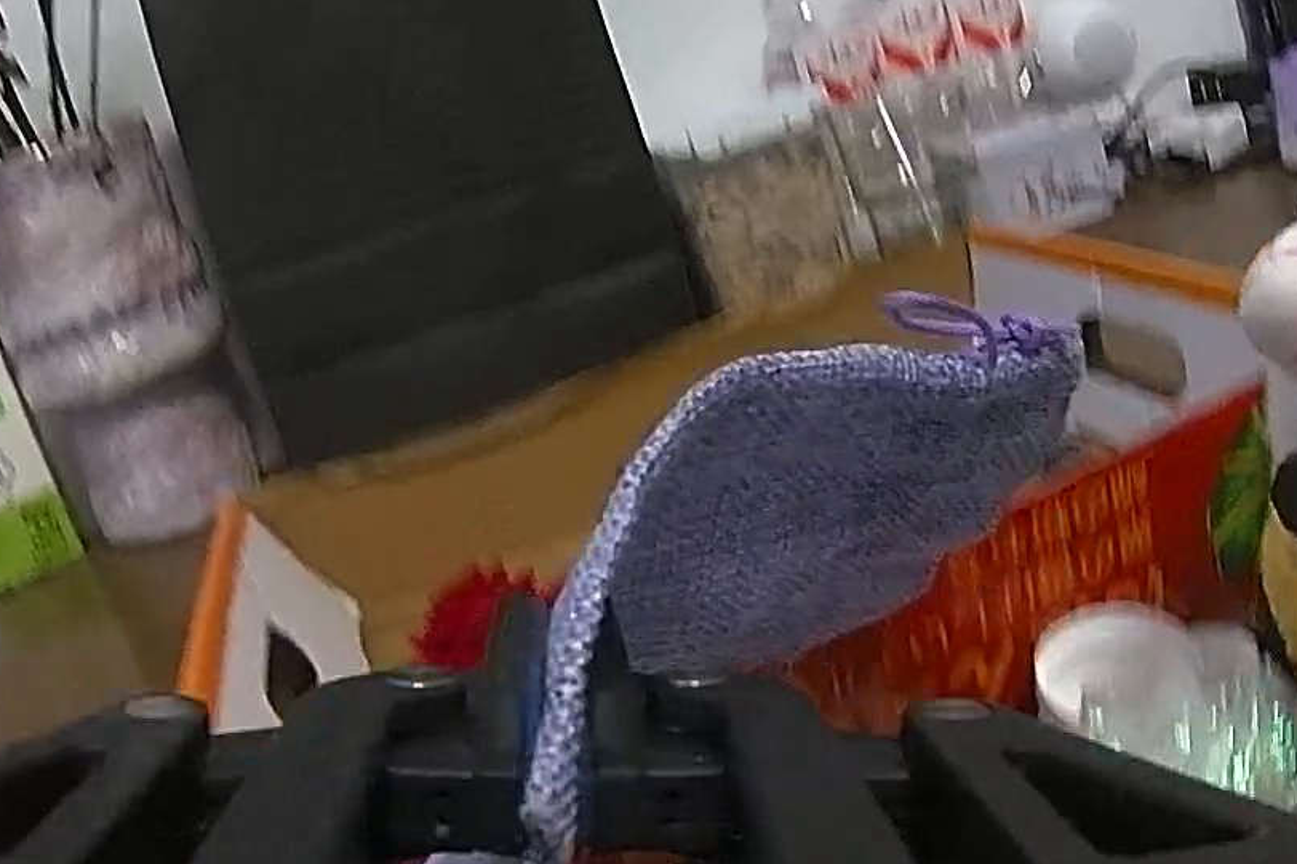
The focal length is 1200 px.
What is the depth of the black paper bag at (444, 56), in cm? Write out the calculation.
Physical size ~ 25.3 cm
Endpoints: (182, 152), (596, 2)
Size in pixels = sqrt((596 - 182)**2 + (152 - 2)**2) = 440 px
Depth = focal length * physical size / size in pixels = 1200 * 25.3 / 440 = 69.0 cm
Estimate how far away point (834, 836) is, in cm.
7.6
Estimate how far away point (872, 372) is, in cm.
15.5
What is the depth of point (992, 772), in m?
0.083
